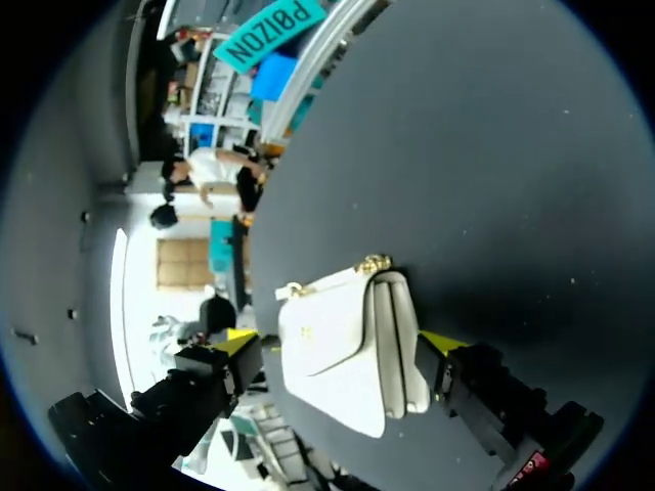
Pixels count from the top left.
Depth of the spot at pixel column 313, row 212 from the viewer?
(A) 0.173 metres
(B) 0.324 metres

B

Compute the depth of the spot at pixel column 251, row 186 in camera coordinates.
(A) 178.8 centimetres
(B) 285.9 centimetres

A

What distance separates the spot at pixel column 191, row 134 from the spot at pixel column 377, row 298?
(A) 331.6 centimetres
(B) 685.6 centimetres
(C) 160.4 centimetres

A

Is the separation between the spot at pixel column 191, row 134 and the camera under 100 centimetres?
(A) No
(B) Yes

A

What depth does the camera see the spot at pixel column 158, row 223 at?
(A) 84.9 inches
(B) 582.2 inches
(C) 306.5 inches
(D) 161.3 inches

A

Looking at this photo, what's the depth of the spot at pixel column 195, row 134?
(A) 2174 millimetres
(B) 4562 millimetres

A

